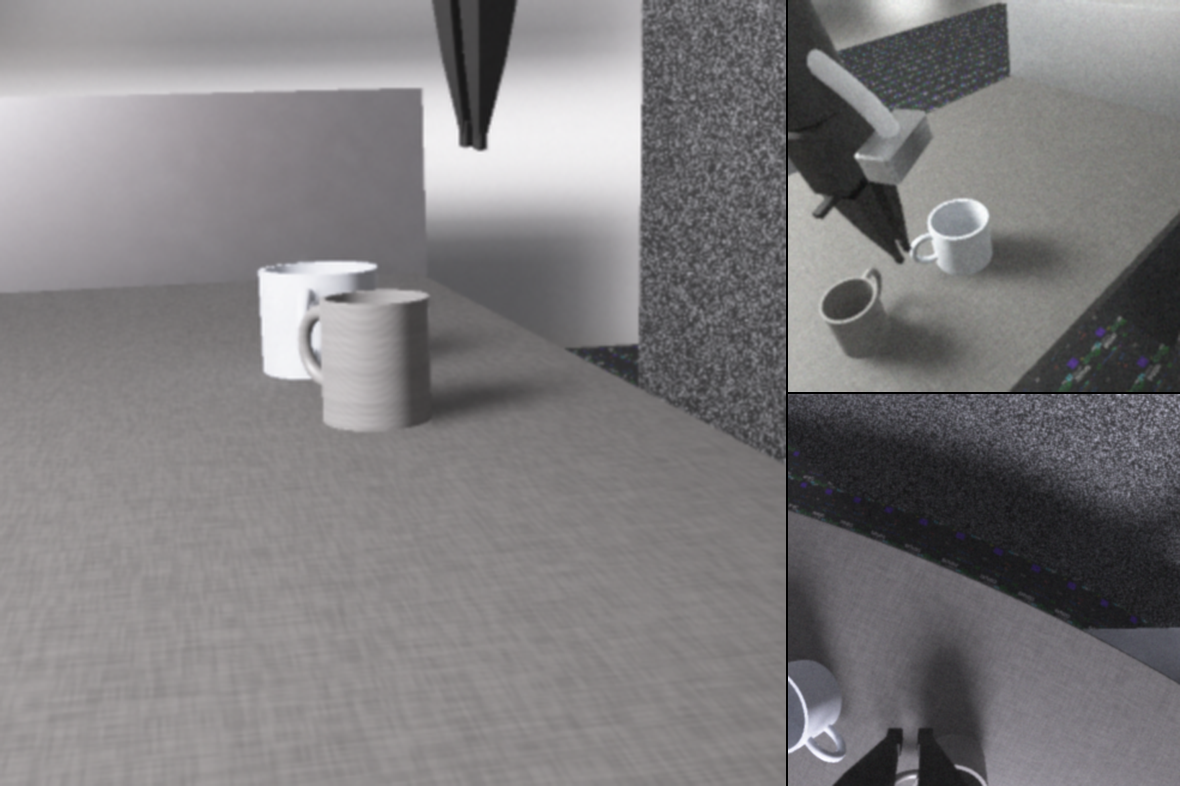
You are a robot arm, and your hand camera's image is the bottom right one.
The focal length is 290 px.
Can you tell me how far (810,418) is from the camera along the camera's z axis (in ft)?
1.927

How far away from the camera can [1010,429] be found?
474mm

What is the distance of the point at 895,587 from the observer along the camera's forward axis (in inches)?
11.84

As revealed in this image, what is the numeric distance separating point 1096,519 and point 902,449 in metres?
0.500

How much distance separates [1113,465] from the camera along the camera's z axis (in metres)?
0.450

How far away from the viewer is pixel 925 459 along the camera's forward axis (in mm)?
687

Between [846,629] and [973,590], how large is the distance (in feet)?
0.479

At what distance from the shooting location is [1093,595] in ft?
3.777

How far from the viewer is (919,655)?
29.2 centimetres

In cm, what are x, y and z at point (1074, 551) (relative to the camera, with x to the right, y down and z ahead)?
(28.4, -12.2, 88.6)

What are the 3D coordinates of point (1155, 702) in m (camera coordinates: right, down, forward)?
(0.219, 0.126, 0.302)

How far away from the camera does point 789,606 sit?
11.42 inches

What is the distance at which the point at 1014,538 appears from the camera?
1008 millimetres

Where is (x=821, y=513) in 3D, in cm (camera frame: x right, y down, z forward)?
(-71.1, -36.7, 113.5)
